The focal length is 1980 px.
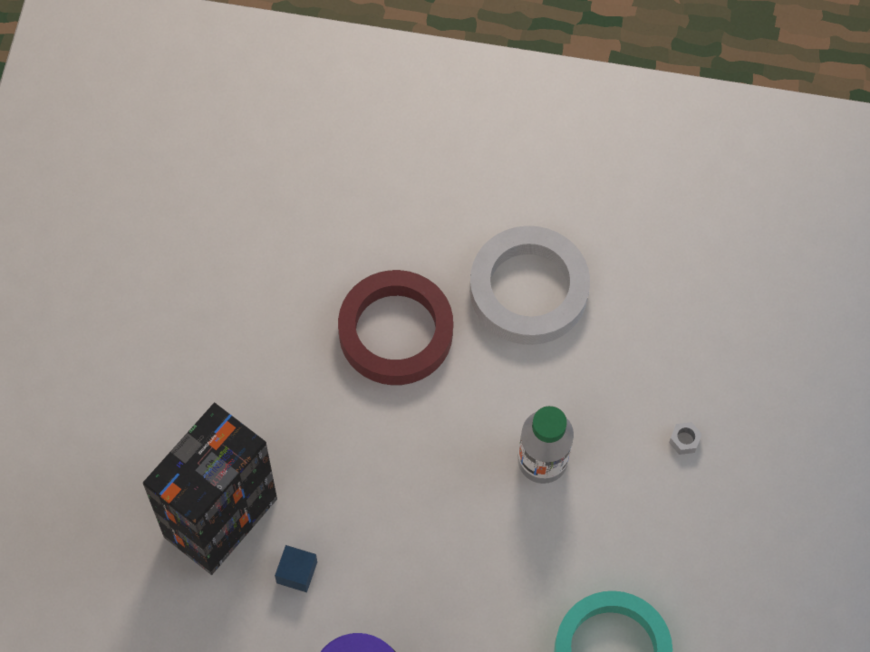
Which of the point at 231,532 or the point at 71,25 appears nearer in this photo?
the point at 231,532

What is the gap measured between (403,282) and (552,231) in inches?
6.01

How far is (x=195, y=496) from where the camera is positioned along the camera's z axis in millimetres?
1652

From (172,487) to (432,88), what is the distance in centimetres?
54.7

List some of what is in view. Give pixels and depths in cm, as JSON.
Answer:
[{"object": "bottle", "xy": [545, 445], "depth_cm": 175.3}, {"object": "nut", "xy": [690, 430], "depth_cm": 184.0}]

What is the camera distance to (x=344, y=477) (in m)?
1.827

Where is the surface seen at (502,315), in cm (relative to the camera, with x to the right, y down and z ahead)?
(6.4, -1.0, 186.7)

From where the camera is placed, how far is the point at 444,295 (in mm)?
1874

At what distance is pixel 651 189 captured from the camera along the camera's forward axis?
1.948m

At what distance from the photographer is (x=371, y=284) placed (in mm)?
1877

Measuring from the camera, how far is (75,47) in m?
2.003

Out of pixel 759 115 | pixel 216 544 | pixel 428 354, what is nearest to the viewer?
pixel 216 544

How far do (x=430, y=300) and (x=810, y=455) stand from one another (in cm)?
38.3

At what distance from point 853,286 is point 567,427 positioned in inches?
13.62

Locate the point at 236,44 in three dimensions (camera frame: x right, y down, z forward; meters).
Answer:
(-0.202, -0.285, 2.007)

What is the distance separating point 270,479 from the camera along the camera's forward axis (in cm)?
175.7

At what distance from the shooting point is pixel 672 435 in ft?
6.013

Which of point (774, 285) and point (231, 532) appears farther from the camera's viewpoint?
point (774, 285)
